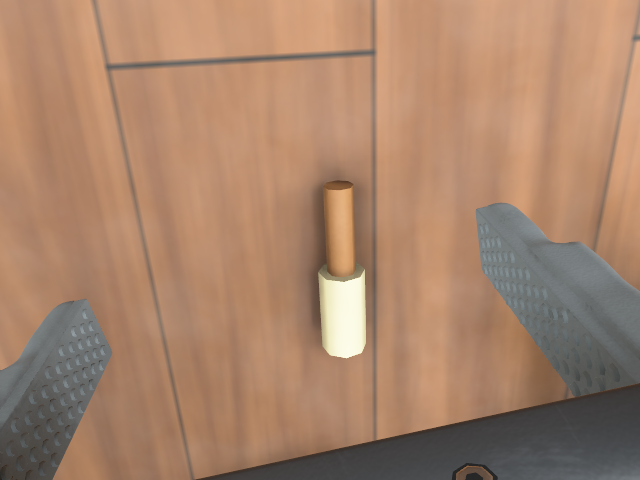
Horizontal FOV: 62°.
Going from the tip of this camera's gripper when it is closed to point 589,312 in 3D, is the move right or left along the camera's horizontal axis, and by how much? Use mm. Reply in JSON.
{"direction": "right", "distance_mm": 58}

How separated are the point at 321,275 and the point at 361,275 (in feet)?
0.072

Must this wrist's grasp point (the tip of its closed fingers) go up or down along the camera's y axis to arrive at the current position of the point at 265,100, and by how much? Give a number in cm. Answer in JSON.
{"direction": "up", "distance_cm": 8.2}

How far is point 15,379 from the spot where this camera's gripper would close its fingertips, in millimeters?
70

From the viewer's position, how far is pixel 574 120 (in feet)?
0.919

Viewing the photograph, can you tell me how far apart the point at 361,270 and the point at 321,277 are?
2.3cm

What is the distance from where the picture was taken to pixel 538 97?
274 mm

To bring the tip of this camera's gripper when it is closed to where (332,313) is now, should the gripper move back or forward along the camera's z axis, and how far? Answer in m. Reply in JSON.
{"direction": "forward", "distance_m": 0.142}

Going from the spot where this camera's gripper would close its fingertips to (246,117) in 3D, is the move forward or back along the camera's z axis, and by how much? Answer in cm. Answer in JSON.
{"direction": "forward", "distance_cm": 11.7}

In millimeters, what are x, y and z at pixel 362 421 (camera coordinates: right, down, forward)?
(29, 123, 359)

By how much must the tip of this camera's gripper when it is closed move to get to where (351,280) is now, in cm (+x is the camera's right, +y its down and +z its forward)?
(2.6, 0.9, 13.3)

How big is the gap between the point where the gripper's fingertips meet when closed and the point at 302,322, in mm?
175

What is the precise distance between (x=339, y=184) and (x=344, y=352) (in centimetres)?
9.7

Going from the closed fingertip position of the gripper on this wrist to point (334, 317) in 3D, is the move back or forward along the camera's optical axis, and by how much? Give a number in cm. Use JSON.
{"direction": "forward", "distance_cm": 14.3}

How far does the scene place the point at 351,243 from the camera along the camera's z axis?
281mm

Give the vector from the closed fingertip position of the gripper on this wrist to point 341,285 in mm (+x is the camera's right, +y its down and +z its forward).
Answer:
(21, 12, 132)

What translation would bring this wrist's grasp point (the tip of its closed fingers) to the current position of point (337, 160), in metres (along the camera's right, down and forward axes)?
(0.019, -0.055, 0.129)

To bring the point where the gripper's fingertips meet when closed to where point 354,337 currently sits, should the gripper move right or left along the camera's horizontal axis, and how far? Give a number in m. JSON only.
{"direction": "right", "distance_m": 0.029}

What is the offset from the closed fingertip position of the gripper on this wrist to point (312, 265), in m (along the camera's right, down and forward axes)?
(0.005, 0.002, 0.155)

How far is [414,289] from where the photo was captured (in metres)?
0.318
